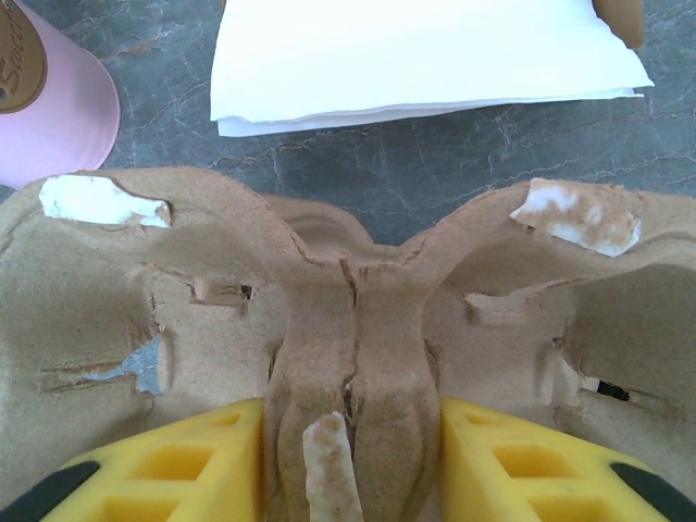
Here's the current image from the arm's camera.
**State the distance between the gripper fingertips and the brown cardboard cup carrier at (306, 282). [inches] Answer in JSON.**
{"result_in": 1.4}

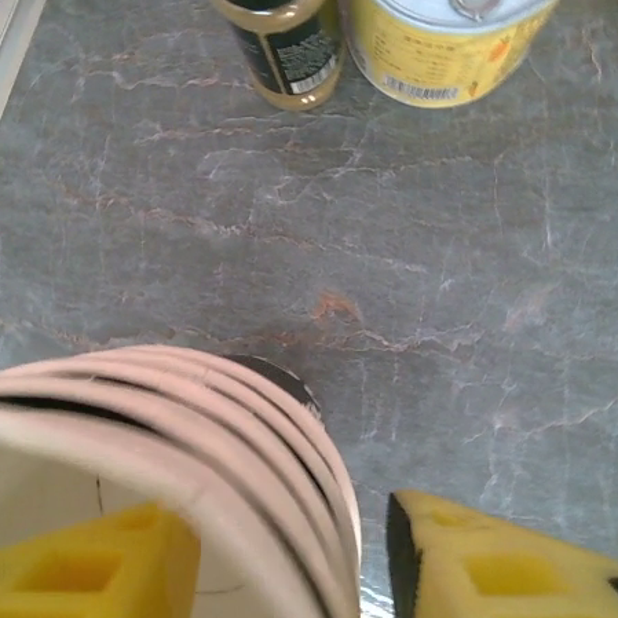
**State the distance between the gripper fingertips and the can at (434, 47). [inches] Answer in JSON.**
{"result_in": 5.9}

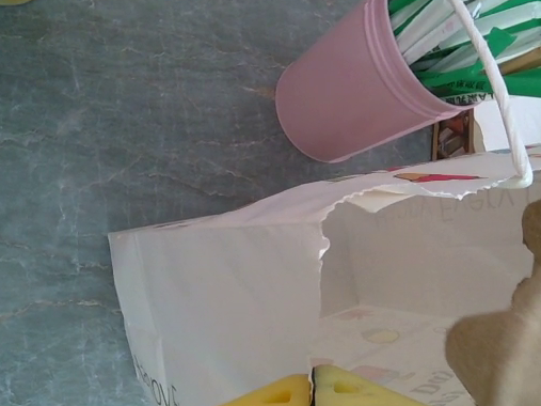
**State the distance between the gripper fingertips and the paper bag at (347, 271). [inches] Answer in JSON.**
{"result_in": 10.1}

